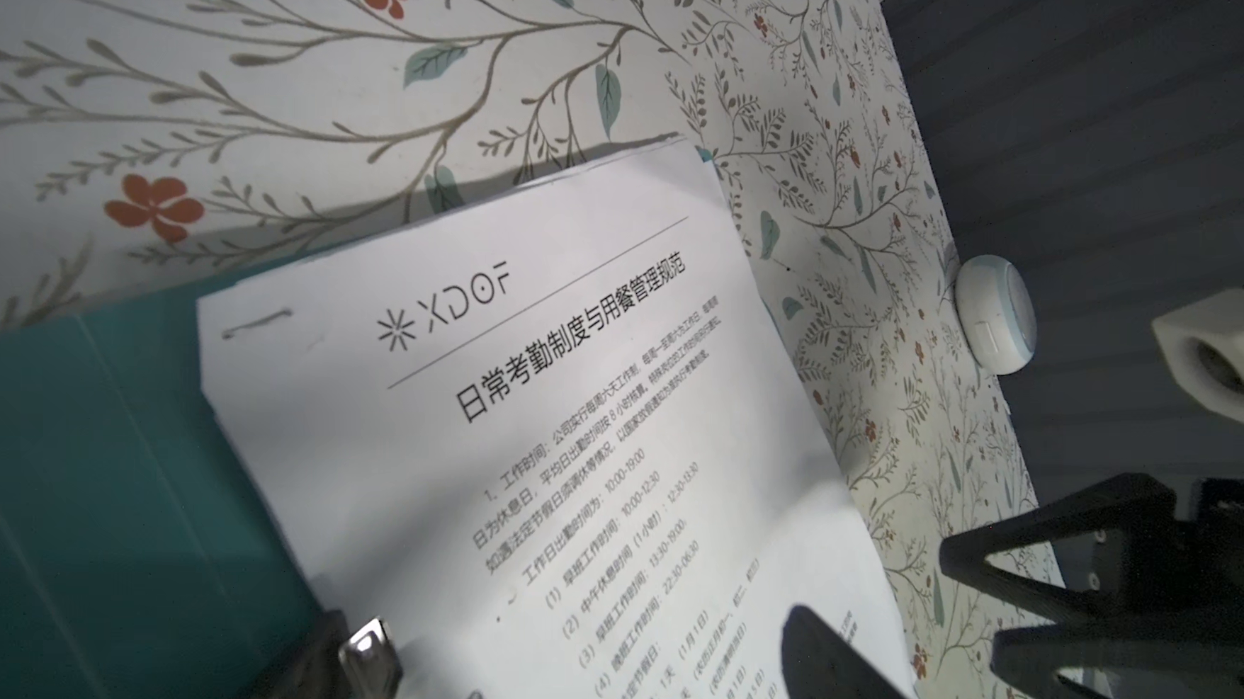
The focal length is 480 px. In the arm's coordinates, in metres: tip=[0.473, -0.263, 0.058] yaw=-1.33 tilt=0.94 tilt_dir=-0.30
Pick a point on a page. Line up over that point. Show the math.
Page: at (510, 402)
Going straight down, the gripper lands at: (481, 613)
Error right in the picture ~ 0.005 m
Error up in the picture ~ 0.051 m
Picture right, in the arm's axes = (cos(yaw), sin(yaw)) = (cos(-1.33), sin(-1.33)) = (0.238, -0.971)
Picture up, in the arm's axes = (-sin(yaw), cos(yaw)) = (0.971, 0.238)
Move = error right * picture right + error up * picture up = 0.005 * (0.238, -0.971) + 0.051 * (0.971, 0.238) = (0.051, 0.007) m
Target = tip + move = (0.473, -0.263) + (0.051, 0.007) = (0.524, -0.256) m
Length of the move = sqrt(0.051**2 + 0.007**2) = 0.051 m
Already lined up (within 0.02 m)? 0.051 >= 0.02, so no
